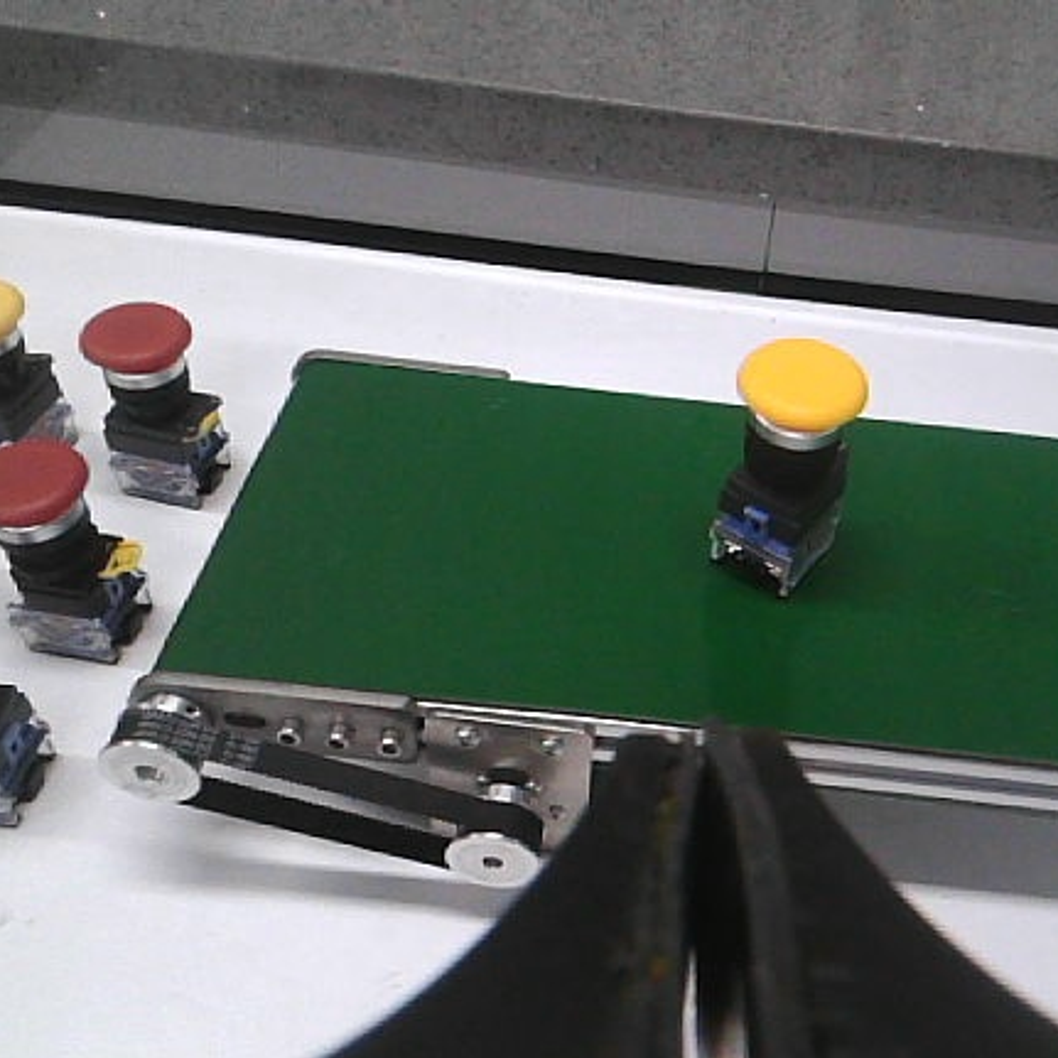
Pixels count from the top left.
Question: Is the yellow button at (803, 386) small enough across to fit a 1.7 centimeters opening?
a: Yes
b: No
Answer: b

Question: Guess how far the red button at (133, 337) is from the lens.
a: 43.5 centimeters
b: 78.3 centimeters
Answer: a

